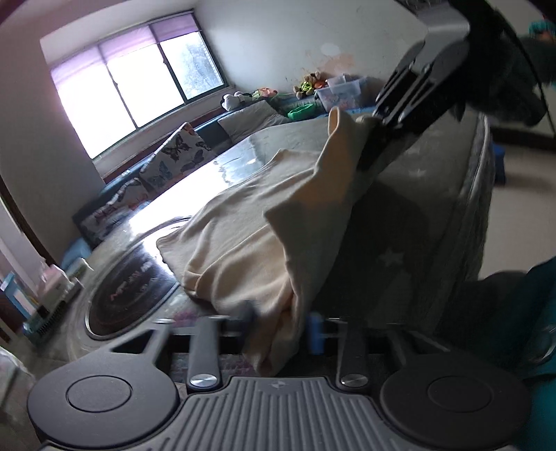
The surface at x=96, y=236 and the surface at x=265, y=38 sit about 249 cm from each other.
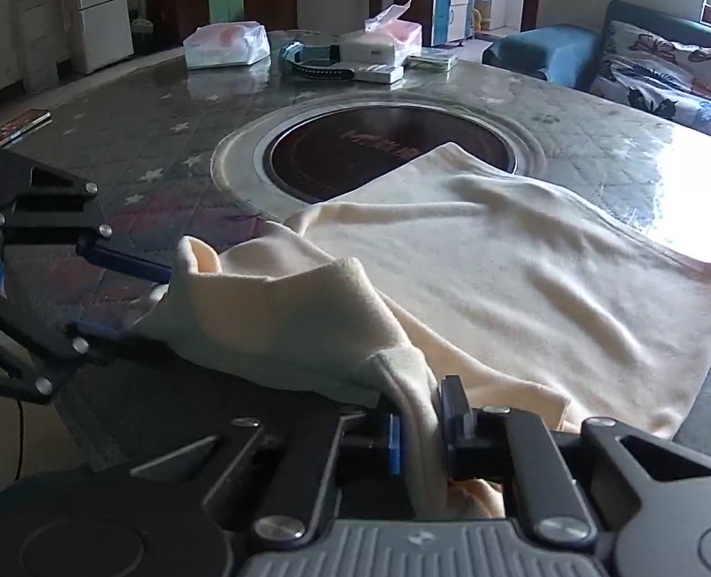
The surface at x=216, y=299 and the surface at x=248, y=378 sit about 4 cm from each other.
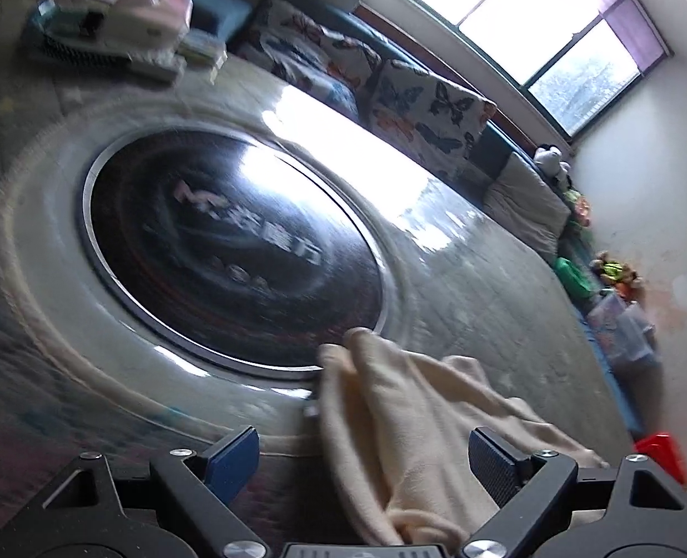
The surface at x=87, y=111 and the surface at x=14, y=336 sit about 20 cm from each other.
